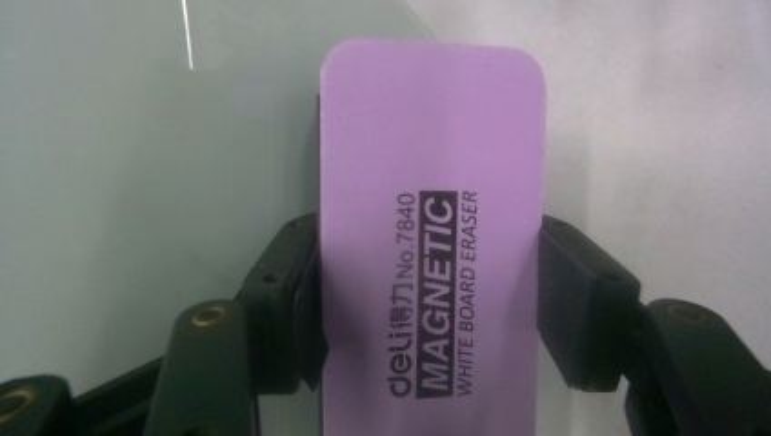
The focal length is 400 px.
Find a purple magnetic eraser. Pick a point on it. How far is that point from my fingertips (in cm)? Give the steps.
Where the fingertips would meet: pixel (419, 244), depth ≈ 11.4 cm
Purple magnetic eraser: pixel (431, 106), depth ≈ 7.9 cm
Forward = object depth - fingertip depth = 7.9 - 11.4 = -3.5 cm
Right of the fingertips ≈ 0.0 cm
Down from the fingertips ≈ -3.0 cm
Total distance = √(forward² + right² + down²) = √((-3.5)² + 0.0² + (-3.0)²) = 4.6 cm
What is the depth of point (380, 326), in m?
0.08
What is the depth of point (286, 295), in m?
0.06
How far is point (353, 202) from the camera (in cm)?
7.7
